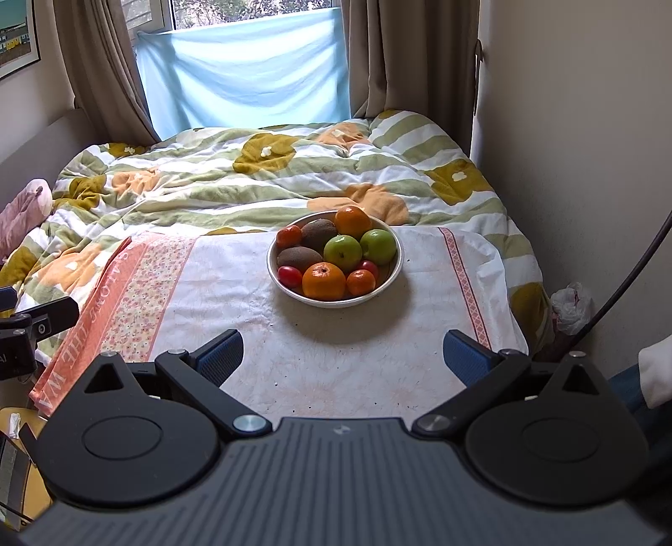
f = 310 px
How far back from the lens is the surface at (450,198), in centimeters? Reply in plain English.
The surface at (450,198) has a depth from the camera of 91.0 centimeters.

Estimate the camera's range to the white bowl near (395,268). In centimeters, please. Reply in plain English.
The range from the camera to the white bowl near (395,268) is 43.4 centimeters.

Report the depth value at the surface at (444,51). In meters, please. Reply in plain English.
The range from the camera to the surface at (444,51) is 1.150 meters.

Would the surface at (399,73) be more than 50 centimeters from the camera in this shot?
yep

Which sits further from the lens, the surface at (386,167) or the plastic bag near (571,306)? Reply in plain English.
Of the plastic bag near (571,306) and the surface at (386,167), the more remote from the camera is the surface at (386,167).

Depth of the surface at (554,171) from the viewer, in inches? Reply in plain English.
The range from the camera to the surface at (554,171) is 32.2 inches.

